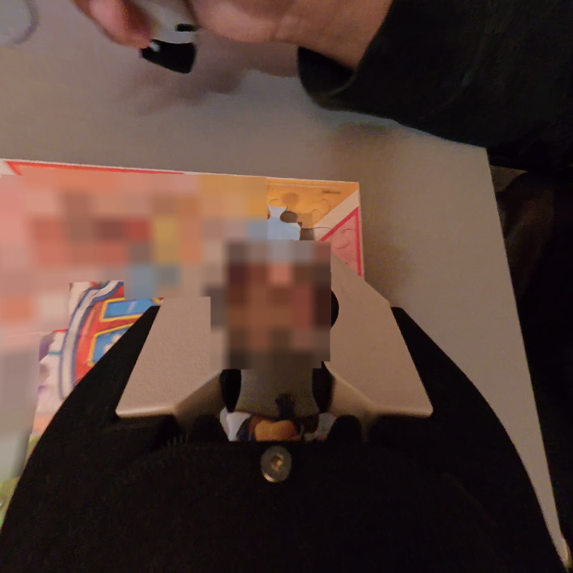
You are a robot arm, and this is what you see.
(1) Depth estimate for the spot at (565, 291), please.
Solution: 220 mm
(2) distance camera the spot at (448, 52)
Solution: 154 mm
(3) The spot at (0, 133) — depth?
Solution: 185 mm
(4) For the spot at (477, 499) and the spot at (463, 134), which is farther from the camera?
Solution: the spot at (463, 134)
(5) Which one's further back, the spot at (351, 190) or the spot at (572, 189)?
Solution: the spot at (572, 189)
